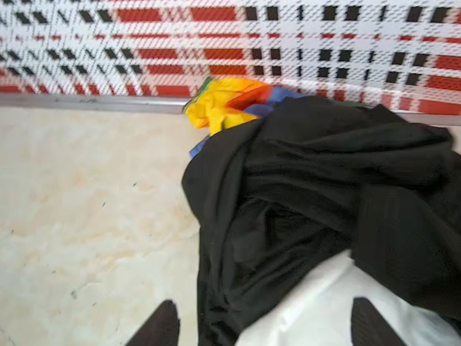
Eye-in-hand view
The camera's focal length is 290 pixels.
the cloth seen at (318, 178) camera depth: 248 mm
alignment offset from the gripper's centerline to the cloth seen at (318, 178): right by 46 mm and down by 42 mm
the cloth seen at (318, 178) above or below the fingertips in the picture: above
